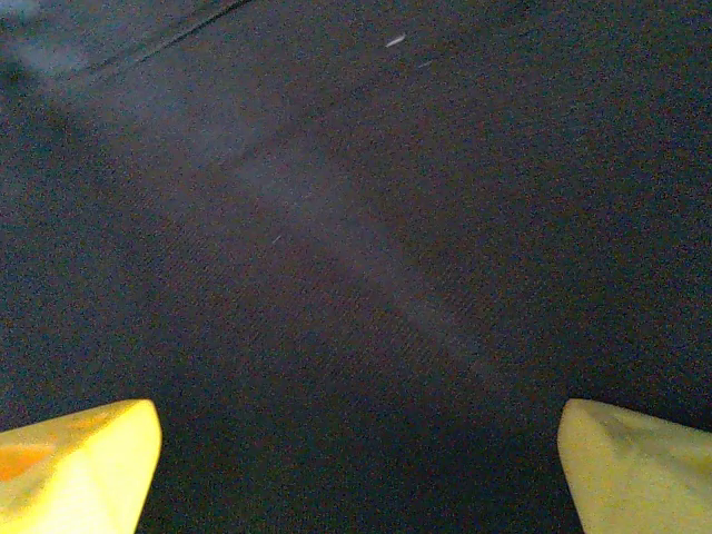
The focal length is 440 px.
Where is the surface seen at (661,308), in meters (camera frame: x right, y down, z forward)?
(0.066, 0.009, 0.092)

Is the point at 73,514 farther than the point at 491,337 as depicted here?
No

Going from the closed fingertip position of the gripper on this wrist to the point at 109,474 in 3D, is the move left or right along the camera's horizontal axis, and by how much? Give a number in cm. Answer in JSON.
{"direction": "left", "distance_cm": 4.5}

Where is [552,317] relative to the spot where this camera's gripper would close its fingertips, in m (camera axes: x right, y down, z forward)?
(0.044, -0.022, 0.006)

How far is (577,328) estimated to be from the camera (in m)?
0.097

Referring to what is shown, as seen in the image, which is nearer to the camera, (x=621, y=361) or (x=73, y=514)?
(x=73, y=514)

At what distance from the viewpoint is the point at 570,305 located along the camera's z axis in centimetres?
9.9

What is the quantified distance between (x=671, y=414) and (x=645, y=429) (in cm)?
1.8

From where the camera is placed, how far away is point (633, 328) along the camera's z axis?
0.093 meters

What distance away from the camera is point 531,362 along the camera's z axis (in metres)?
0.101

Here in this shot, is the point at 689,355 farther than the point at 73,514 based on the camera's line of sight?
Yes

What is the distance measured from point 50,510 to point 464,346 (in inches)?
3.39

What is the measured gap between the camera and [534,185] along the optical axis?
0.340 ft

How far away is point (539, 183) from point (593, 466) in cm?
6.2

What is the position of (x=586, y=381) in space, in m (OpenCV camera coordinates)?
(0.052, 0.025, 0.095)

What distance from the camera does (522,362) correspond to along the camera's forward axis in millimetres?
101

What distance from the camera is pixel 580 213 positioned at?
0.326 feet

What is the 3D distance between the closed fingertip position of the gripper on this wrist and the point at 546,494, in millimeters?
44

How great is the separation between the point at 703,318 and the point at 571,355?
0.026m

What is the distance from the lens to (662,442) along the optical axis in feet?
0.234

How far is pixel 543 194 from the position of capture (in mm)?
103

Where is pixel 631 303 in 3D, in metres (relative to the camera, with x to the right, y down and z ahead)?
(0.061, 0.008, 0.094)

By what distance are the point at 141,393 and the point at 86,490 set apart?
8.2 cm
